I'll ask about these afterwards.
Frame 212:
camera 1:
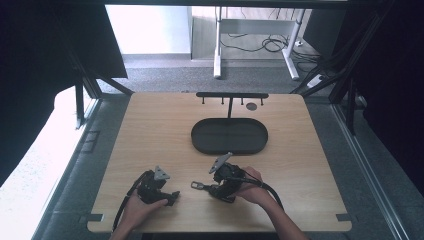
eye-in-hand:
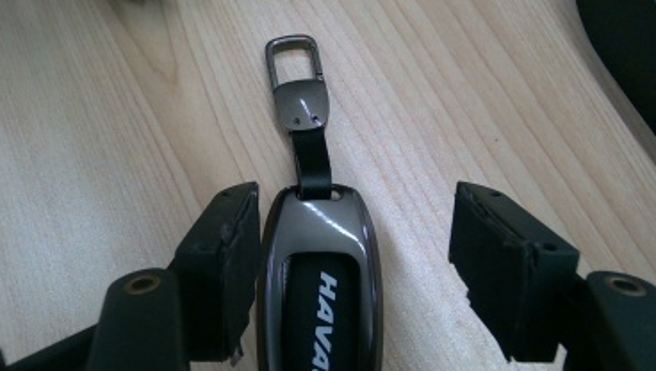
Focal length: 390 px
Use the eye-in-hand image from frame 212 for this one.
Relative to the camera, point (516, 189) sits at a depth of 152 millimetres.
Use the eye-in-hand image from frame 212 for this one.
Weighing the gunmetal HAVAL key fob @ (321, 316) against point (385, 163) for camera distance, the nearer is the gunmetal HAVAL key fob @ (321, 316).
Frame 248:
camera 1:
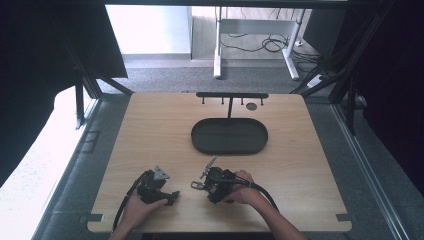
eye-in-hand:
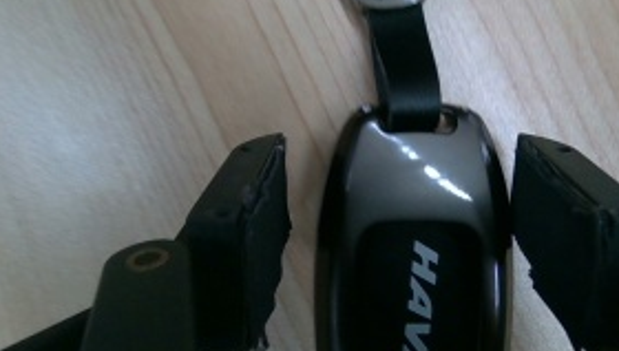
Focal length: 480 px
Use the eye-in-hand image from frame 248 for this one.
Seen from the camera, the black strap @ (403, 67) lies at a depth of 97 millimetres.
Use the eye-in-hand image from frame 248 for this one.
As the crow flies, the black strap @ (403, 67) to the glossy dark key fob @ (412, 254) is 39 millimetres.
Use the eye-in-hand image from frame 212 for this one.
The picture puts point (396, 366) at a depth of 137 millimetres.
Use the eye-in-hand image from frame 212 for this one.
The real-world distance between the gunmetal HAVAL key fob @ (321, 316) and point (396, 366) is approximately 34 millimetres.
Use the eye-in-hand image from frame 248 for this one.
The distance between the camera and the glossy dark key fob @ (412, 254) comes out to 100 millimetres.
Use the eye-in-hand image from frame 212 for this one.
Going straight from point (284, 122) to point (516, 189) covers 94 millimetres.
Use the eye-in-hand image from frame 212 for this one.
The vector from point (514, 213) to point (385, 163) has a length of 74 millimetres.
